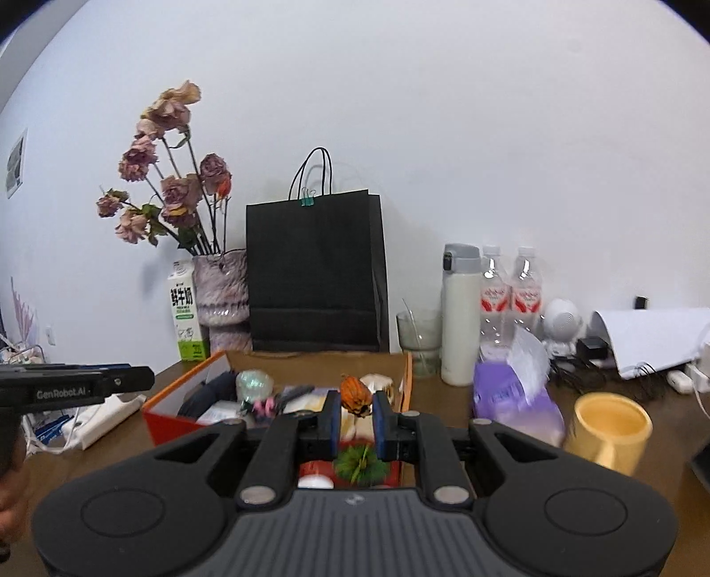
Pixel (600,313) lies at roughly 19.4 inches from the camera.
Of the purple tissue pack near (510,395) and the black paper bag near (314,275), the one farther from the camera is the black paper bag.
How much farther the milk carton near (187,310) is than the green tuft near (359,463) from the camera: 14.3 inches.
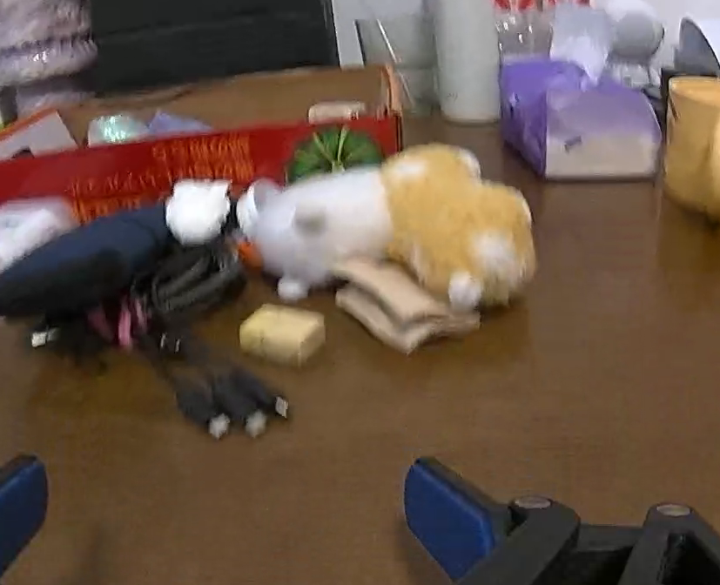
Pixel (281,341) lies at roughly 10.2 inches from the camera.
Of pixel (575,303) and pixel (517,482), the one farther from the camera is pixel (575,303).
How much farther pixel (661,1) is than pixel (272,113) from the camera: 3.9 inches.
